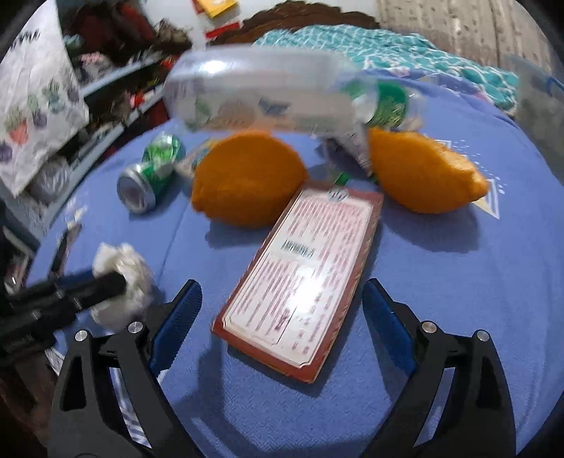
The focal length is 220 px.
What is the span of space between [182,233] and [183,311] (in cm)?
11.7

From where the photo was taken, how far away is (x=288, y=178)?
0.150 m

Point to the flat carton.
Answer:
(300, 275)

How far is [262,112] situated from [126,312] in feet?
0.518

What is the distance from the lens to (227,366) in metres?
0.109

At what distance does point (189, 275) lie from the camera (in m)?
0.158

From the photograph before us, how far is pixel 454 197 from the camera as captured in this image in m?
0.109

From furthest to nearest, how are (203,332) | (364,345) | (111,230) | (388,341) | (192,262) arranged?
(111,230) > (192,262) > (203,332) > (364,345) > (388,341)

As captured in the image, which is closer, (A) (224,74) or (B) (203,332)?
(A) (224,74)

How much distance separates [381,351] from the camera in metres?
0.097

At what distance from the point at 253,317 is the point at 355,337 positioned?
0.058 metres

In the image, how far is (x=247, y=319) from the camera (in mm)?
105

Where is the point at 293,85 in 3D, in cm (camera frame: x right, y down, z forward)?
(0.8, -8.7, 11.5)

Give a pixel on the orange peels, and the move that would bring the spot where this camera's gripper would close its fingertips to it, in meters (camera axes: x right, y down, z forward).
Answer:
[247,176], offset (-0.025, -0.071, 0.017)

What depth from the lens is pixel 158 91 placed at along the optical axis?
4.678 feet

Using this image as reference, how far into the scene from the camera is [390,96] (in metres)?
0.128

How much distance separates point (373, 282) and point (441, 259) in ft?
0.218

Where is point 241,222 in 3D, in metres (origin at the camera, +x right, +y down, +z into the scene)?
(-0.031, -0.003, 0.164)

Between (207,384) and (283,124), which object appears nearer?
(207,384)
